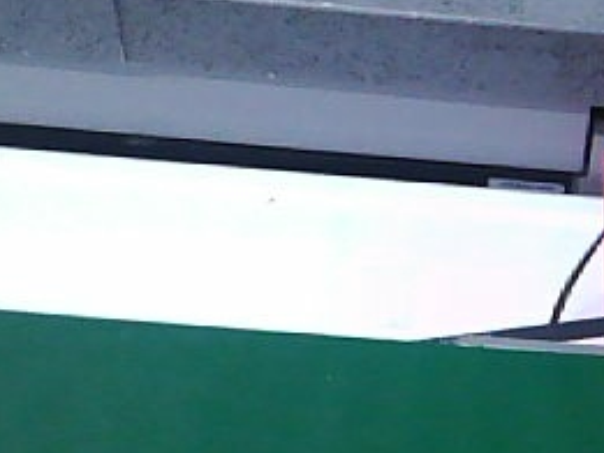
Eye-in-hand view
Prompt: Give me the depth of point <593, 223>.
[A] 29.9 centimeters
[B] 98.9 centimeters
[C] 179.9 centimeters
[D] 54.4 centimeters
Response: D

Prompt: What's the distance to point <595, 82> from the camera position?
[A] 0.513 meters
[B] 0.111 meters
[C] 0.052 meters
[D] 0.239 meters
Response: A

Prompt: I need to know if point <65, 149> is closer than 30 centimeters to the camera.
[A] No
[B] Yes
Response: A

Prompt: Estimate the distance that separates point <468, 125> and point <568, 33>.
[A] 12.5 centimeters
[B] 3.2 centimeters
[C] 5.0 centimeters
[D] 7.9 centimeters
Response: D

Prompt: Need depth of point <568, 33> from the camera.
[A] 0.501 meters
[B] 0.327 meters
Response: A

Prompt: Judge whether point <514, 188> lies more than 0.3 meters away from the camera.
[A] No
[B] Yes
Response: B

